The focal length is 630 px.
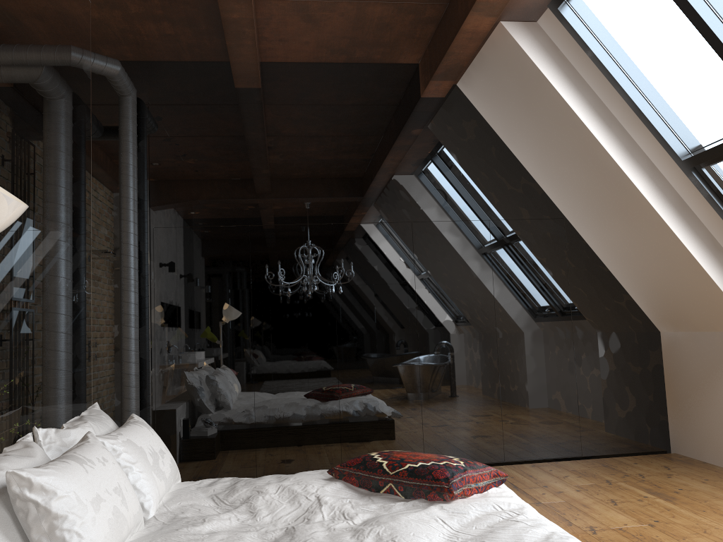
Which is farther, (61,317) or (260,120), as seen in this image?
(260,120)

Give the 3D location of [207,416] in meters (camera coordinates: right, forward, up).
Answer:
(-1.18, 4.83, -1.12)

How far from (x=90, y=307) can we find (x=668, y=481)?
158 inches

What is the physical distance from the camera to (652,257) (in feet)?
15.4

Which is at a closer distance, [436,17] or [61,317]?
[61,317]

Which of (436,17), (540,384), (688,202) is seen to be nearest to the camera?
(688,202)

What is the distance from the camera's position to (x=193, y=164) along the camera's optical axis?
5003 mm

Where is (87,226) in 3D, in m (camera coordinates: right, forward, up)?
(-1.71, 3.91, 0.28)

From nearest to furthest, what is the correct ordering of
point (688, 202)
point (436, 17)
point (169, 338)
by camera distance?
point (688, 202), point (436, 17), point (169, 338)

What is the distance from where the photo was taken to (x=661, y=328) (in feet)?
17.4

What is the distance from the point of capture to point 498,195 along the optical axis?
17.4 ft

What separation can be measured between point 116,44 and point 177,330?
7.29ft

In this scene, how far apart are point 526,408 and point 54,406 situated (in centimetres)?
352

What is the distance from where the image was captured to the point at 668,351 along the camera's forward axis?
5.24 metres

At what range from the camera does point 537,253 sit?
5.28 meters

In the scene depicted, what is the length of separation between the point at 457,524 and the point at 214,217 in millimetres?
3342

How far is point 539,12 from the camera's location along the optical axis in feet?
13.7

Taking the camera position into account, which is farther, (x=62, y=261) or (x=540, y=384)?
(x=540, y=384)

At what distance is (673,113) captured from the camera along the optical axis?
3.92m

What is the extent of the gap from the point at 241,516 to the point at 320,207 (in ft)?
9.68

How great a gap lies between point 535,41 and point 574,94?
445mm

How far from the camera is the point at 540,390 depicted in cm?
516

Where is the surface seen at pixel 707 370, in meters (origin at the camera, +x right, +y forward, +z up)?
(2.63, 4.77, -0.76)
